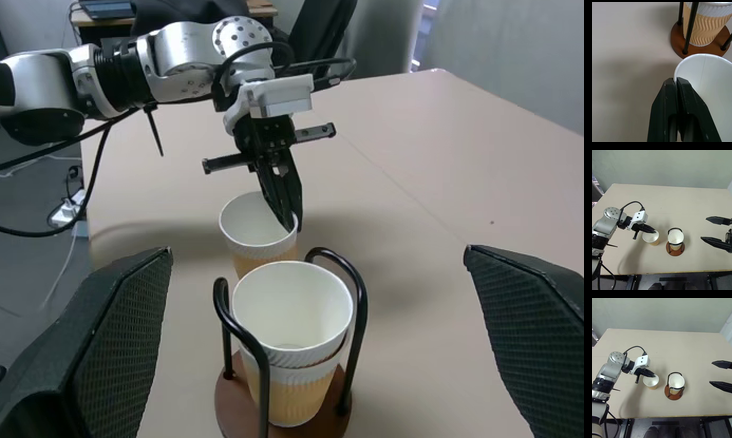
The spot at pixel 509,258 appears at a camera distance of 8.8 cm.
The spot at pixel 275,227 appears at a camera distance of 38.2 cm.
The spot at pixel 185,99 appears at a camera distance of 39.6 cm.
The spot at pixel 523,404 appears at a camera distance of 8.1 cm.
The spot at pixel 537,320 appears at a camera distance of 7.8 cm.
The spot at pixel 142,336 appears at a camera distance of 8.2 cm.
